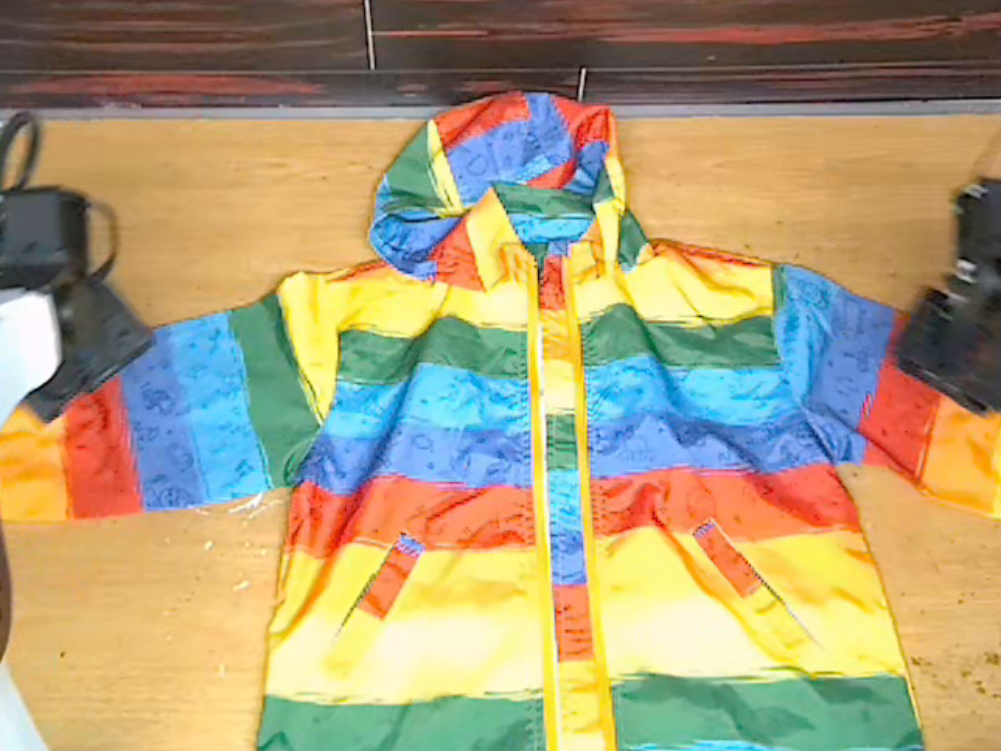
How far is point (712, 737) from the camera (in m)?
0.817
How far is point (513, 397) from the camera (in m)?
1.007
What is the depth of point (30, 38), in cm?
118.9
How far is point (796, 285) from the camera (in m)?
1.063
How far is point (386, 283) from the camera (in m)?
1.080
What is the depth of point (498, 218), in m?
1.087
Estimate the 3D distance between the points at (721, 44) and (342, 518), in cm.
62.5
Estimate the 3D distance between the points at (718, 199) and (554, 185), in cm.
16.9
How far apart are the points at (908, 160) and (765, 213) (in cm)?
17.5
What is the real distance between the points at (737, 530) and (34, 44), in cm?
84.1
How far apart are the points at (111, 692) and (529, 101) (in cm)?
66.3
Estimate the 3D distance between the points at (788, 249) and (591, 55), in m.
0.289
